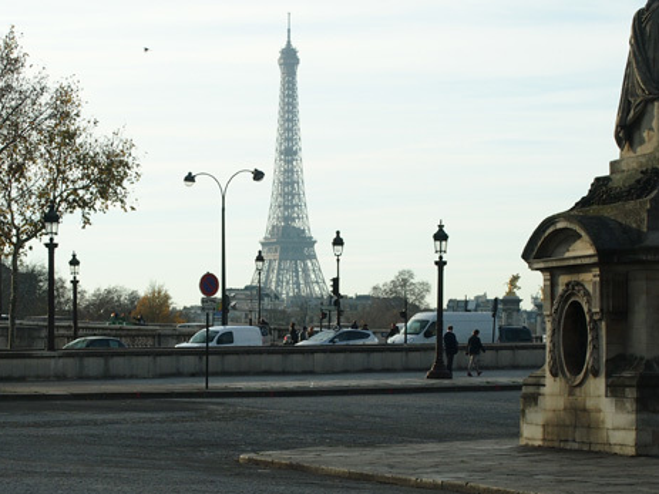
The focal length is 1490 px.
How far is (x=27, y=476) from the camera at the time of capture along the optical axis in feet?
53.8

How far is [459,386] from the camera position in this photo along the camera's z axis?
3791cm

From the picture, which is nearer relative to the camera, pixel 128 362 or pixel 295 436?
pixel 295 436

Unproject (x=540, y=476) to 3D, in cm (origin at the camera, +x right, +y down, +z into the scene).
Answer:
(227, 247, 1605)

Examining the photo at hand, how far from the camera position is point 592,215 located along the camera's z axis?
1930 cm

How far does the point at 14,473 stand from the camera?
16.7 meters

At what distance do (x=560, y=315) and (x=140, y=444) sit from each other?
6.50 m

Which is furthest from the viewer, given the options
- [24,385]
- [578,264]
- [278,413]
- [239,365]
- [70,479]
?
[239,365]

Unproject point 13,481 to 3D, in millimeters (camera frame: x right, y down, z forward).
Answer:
(-3300, 2453, 15645)

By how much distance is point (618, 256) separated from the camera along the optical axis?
18581 mm

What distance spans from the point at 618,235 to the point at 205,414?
12.1 metres

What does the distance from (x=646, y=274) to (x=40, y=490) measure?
795 cm

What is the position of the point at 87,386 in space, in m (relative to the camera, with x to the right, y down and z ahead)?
(-6.01, 3.46, 37.16)

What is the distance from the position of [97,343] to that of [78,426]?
25.6 metres

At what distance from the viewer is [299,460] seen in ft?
60.7

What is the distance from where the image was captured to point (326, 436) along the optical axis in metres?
23.9

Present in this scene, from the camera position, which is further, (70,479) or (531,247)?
(531,247)

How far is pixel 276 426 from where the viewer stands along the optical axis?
85.6 feet

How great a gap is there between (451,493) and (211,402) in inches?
711

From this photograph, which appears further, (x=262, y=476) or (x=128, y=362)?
(x=128, y=362)

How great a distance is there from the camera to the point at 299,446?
2218cm

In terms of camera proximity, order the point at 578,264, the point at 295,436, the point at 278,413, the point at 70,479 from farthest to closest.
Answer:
the point at 278,413 > the point at 295,436 > the point at 578,264 > the point at 70,479

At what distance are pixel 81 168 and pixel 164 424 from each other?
108 ft
